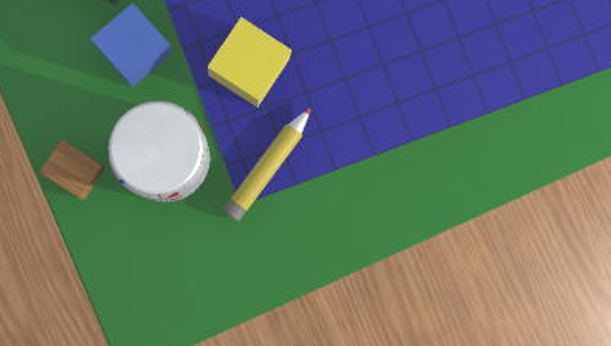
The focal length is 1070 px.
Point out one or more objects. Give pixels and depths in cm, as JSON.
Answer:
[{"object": "block", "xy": [248, 62], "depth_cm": 95.1}, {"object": "jar", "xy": [158, 151], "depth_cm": 87.1}]

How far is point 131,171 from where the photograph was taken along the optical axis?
0.868m

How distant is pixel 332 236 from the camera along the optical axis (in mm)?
1004

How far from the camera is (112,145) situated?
2.850 feet

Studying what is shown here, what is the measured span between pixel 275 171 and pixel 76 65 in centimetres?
20.9

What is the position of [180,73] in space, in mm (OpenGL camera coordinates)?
(-117, 93, -1003)

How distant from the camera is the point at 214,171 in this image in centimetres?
100.0

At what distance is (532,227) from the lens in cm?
195.0

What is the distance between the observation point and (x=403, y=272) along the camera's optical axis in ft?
6.332

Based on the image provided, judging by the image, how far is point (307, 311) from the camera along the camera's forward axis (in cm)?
191.5

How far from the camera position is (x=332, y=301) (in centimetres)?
191.9

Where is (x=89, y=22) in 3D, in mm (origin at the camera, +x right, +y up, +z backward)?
(-201, 140, -1000)

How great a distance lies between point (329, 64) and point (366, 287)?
96.8 cm
